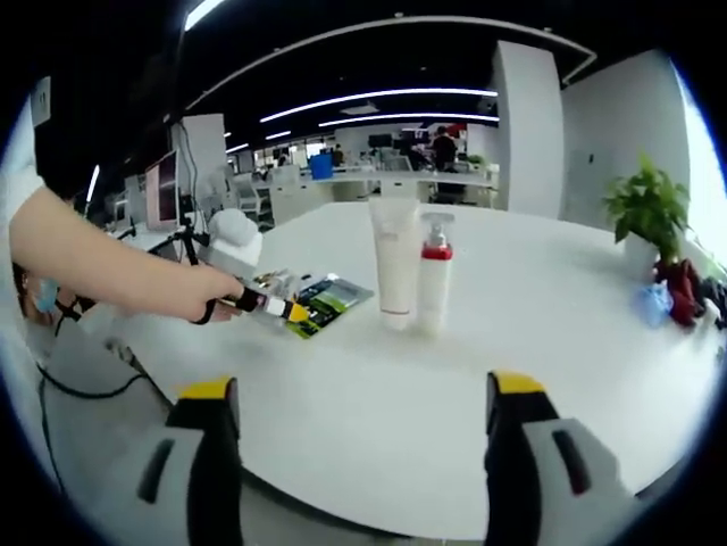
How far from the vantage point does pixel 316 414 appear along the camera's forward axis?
22.1 cm

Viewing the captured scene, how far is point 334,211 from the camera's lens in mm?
1078

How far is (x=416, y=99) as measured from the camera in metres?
4.487

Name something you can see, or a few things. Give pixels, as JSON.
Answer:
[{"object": "potted plant", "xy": [645, 207]}]

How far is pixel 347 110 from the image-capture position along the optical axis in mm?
4978

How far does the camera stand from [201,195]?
3.549 m

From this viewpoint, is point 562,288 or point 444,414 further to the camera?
point 562,288

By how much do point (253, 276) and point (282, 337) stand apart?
0.249 meters

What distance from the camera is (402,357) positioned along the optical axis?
0.290m

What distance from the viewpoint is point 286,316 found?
0.319 metres

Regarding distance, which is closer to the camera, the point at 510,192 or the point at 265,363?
the point at 265,363

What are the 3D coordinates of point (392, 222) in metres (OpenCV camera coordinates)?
(0.036, -0.057, 0.271)

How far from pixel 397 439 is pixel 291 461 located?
0.106 m

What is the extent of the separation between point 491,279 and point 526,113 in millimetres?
2517

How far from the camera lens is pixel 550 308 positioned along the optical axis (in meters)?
0.327

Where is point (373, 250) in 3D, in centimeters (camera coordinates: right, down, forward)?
(3.0, -5.3, 61.3)

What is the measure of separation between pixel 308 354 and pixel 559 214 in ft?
9.866
